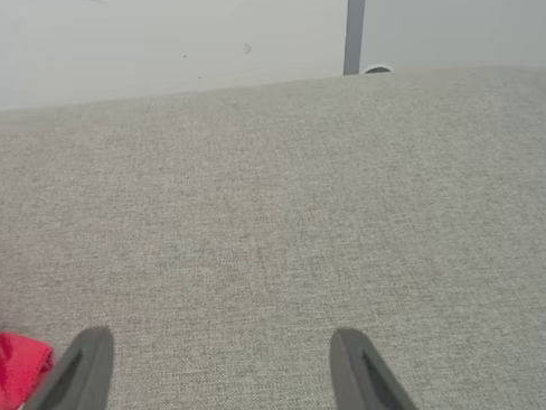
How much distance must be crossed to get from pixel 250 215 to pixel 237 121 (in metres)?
0.098

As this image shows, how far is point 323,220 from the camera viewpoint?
0.859ft

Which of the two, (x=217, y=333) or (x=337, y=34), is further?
(x=337, y=34)

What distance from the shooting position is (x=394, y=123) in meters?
0.340

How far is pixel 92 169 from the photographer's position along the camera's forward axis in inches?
11.67

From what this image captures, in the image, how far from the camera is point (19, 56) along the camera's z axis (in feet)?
1.772

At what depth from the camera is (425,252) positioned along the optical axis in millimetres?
246

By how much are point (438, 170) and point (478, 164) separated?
0.078 ft

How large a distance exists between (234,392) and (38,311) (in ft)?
0.285

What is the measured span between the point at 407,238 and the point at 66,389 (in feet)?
0.626

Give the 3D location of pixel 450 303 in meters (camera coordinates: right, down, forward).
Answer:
(0.068, 0.039, 0.223)

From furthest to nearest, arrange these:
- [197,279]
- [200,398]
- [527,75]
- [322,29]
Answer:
1. [322,29]
2. [527,75]
3. [197,279]
4. [200,398]

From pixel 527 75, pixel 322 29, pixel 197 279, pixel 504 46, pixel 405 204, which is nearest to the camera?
pixel 197 279

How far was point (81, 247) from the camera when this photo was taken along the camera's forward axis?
9.60 inches

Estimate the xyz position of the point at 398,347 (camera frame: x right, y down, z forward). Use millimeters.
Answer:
(45, 52, 205)

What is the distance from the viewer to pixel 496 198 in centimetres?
28.0

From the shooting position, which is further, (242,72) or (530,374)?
(242,72)

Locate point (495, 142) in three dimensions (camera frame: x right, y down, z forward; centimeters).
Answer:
(12.1, -3.3, 32.5)

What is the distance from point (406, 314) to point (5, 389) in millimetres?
146

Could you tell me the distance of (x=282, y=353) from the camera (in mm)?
201

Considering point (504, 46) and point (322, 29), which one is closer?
point (322, 29)

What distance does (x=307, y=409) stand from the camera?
0.604 feet

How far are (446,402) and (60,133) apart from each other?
26.5 cm
